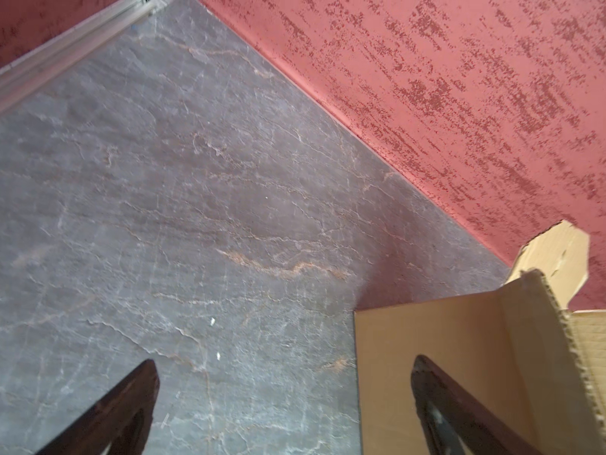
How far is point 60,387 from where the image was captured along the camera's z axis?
0.170m

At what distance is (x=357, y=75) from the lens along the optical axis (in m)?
0.425

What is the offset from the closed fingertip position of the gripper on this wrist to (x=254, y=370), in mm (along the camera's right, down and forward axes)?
(-41, 79, 153)

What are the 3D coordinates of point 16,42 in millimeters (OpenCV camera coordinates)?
(-305, -185, 249)

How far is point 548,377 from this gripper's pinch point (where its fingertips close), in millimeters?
165

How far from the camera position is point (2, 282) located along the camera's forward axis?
0.556 feet

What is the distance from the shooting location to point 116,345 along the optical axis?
0.195m

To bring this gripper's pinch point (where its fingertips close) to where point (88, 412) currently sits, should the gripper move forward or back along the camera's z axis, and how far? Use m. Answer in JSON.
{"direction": "back", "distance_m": 0.028}

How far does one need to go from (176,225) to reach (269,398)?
0.183 m

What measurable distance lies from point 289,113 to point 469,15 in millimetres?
253

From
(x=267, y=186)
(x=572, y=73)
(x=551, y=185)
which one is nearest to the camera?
(x=267, y=186)

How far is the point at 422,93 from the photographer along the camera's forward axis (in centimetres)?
41.9

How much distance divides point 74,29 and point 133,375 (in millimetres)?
428

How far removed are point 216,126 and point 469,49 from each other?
0.352 meters

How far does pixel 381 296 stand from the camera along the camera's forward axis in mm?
376

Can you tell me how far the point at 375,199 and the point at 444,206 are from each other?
212mm

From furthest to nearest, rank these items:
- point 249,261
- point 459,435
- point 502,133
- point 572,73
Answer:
point 502,133, point 572,73, point 249,261, point 459,435

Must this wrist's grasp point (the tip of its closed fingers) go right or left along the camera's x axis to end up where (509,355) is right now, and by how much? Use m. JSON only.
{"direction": "right", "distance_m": 0.155}

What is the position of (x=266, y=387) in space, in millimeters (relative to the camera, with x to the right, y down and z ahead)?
(-37, 145, 248)

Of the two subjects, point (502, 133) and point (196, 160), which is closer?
point (196, 160)

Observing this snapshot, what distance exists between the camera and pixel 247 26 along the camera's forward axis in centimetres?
41.1

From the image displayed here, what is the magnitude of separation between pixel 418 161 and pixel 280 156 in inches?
11.86

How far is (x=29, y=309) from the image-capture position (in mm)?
173

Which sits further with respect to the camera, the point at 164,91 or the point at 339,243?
the point at 339,243

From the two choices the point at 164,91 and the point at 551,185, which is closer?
the point at 164,91

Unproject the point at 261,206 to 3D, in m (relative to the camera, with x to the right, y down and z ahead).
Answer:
(-0.052, -0.024, 0.314)

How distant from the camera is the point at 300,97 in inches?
16.79
